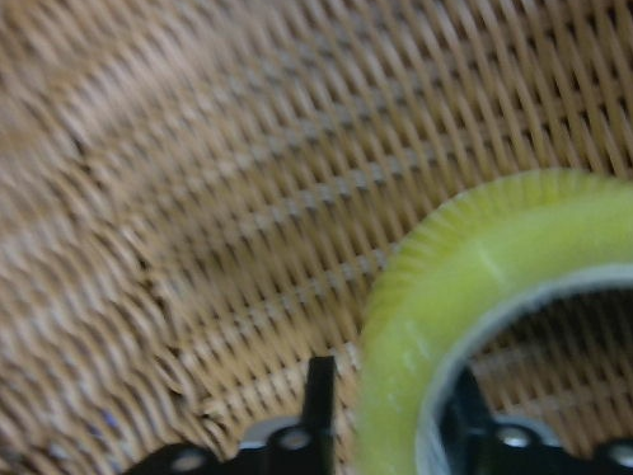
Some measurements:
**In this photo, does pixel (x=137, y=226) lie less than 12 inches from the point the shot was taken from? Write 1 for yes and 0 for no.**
1

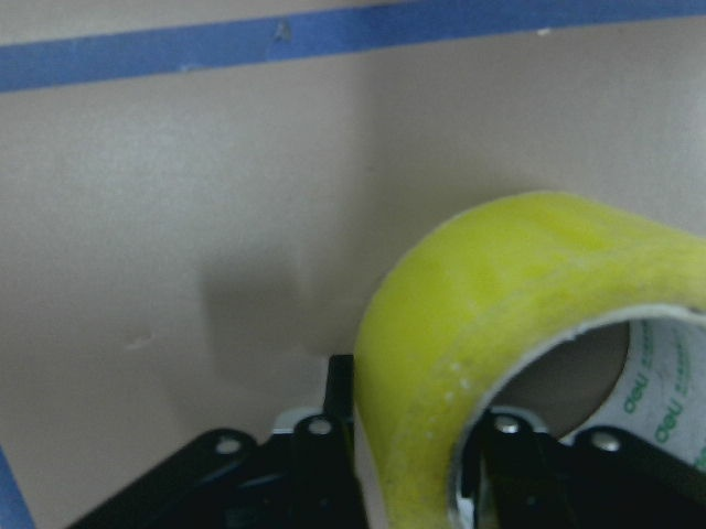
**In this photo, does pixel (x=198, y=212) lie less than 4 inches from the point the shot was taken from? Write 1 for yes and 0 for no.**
0

